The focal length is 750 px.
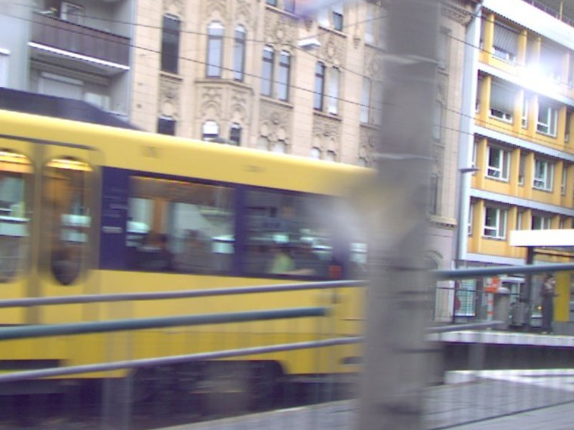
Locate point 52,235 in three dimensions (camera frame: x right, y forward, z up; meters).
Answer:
(-2.75, 8.55, -0.23)

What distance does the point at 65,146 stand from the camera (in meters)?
8.74

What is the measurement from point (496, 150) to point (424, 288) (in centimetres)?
4388

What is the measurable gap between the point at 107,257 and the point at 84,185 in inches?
83.4

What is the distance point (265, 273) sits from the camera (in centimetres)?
1035

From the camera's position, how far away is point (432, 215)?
3.38m

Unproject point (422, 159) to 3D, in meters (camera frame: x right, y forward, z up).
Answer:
(0.58, 3.38, 0.22)

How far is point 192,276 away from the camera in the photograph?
31.6 feet

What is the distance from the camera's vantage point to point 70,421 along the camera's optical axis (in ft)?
28.9

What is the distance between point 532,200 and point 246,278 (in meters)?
40.0

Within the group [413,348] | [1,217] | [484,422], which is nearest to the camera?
[413,348]

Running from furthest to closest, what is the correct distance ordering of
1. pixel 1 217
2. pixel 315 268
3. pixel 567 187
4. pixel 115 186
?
pixel 567 187
pixel 315 268
pixel 115 186
pixel 1 217

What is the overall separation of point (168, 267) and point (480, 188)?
35.8 metres

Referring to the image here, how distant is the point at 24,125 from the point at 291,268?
15.1 feet

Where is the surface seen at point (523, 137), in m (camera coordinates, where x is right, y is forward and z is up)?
(13.89, 46.57, 4.35)

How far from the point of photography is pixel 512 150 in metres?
46.0

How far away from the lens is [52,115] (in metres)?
9.09

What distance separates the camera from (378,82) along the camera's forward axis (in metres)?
3.54

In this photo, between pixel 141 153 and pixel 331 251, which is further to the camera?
pixel 331 251

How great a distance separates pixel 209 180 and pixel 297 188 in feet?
4.69

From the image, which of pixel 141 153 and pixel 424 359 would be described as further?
pixel 141 153

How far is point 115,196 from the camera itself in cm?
906

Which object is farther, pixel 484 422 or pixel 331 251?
pixel 331 251
